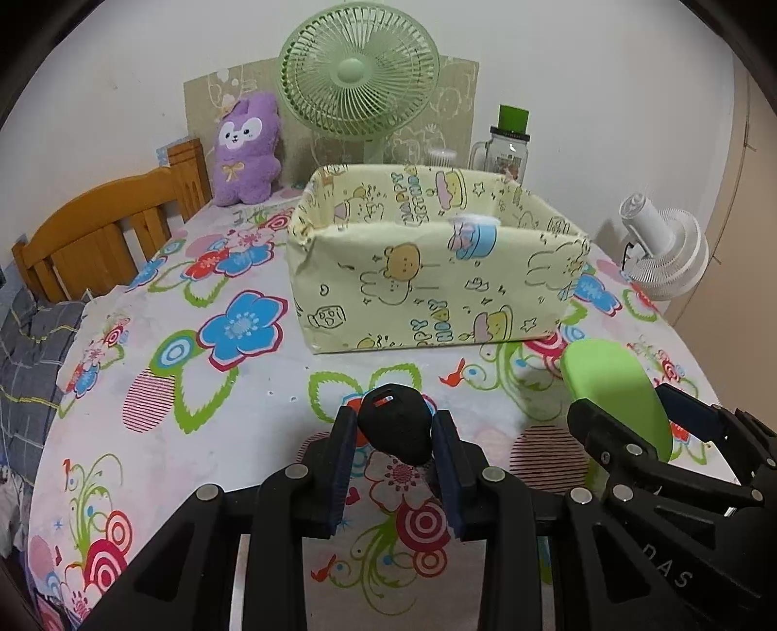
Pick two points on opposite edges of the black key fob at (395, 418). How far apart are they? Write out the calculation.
Physical span ≈ 3.2 cm
Opposite edges: (394, 456), (397, 384)
Span in the image = √((397 - 394)² + (456 - 384)²) = 72 px
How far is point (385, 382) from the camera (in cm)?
19.9
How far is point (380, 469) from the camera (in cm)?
15.8
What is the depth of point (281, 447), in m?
0.163
